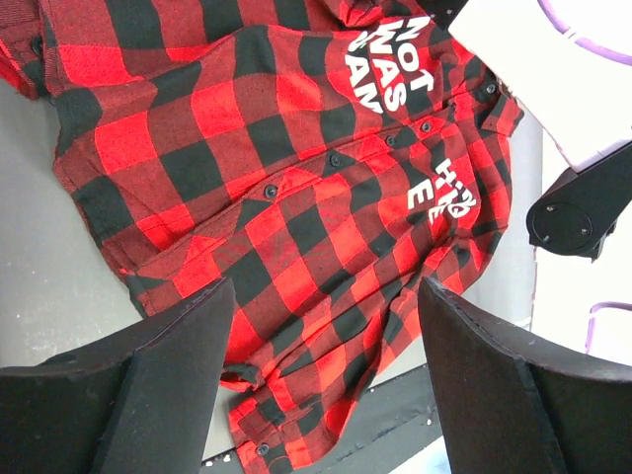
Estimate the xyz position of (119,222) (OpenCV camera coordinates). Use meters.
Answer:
(-0.144, -0.011, 0.274)

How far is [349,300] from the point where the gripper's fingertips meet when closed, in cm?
28.2

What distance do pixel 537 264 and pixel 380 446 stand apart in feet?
0.919

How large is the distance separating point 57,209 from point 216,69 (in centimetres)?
15.0

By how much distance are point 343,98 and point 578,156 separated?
220mm

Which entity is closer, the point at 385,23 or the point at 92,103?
the point at 92,103

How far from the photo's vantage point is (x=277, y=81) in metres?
0.337

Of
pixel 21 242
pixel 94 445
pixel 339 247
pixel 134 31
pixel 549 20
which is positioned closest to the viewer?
pixel 94 445

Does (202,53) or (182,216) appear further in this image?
(182,216)

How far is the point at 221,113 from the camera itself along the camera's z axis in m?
0.320

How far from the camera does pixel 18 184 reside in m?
0.240

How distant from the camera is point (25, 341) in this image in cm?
24.6

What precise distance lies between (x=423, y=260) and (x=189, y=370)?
435mm

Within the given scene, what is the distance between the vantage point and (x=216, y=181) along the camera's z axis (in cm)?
31.9

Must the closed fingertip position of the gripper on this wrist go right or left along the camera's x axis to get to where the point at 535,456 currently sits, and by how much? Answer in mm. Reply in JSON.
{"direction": "right", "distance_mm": 37}

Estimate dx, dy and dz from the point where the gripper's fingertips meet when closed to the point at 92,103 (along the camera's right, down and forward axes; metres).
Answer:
(-0.133, -0.097, 0.071)

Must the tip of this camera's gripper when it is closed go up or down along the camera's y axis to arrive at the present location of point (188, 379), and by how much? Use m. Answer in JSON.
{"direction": "down", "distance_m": 0.018}

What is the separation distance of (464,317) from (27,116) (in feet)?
0.924

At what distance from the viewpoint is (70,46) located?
0.231 meters

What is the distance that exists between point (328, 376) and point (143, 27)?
343 millimetres

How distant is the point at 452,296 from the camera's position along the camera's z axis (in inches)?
4.67

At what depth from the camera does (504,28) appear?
32.8 cm

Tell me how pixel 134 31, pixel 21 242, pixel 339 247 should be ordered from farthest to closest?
1. pixel 339 247
2. pixel 134 31
3. pixel 21 242

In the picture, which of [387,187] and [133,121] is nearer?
[133,121]

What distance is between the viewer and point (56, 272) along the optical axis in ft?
0.838

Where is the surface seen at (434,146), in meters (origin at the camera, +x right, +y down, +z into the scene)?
(0.145, -0.117, 0.493)

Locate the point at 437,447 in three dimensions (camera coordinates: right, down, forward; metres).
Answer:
(0.166, 0.298, 0.542)
